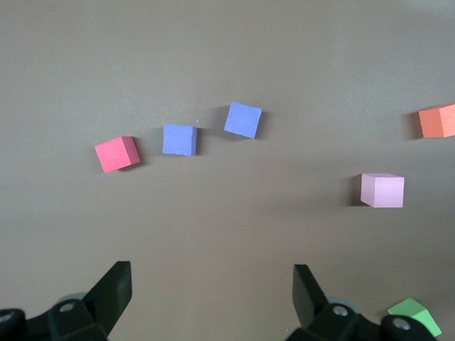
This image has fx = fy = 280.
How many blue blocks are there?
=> Two blue blocks
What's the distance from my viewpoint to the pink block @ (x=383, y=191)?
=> 55.1 cm
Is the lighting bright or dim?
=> Fairly dim and soft
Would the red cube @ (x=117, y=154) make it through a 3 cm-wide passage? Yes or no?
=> no
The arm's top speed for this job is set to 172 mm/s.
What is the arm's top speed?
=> The arm's top speed is 172 mm/s.
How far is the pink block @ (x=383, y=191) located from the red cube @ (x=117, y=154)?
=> 54.2 cm
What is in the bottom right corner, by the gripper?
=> It is a green block, partly hidden by the gripper.
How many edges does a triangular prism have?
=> A triangular prism has nine edges.
